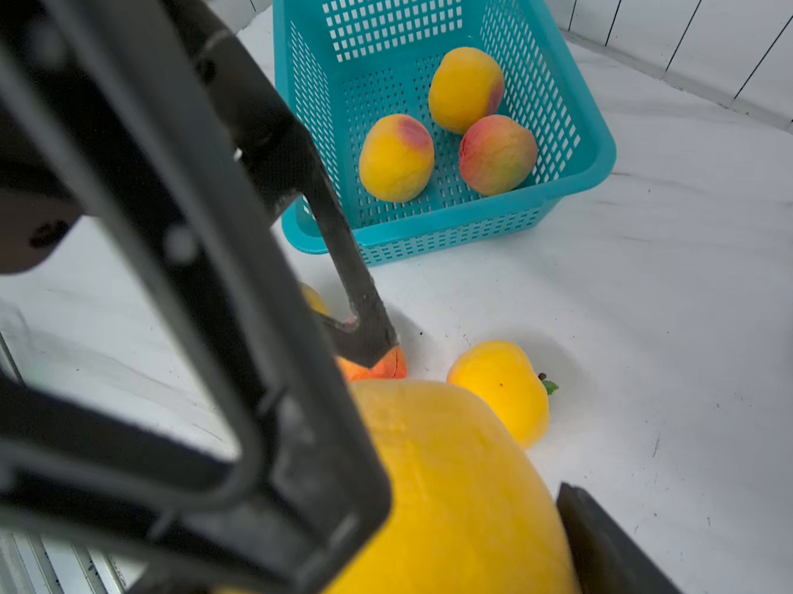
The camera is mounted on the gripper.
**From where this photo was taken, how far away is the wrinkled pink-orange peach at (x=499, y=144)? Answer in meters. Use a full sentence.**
The estimated depth of the wrinkled pink-orange peach at (x=499, y=144) from the camera is 0.357m.

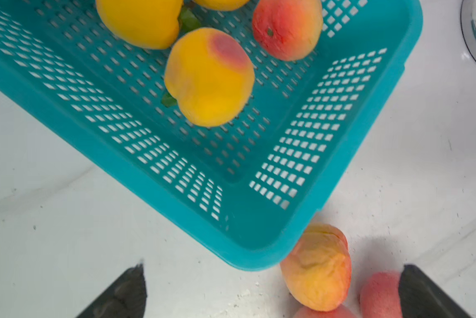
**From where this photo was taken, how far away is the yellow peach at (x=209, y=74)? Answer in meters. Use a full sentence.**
The estimated depth of the yellow peach at (x=209, y=74) from the camera is 0.223m.

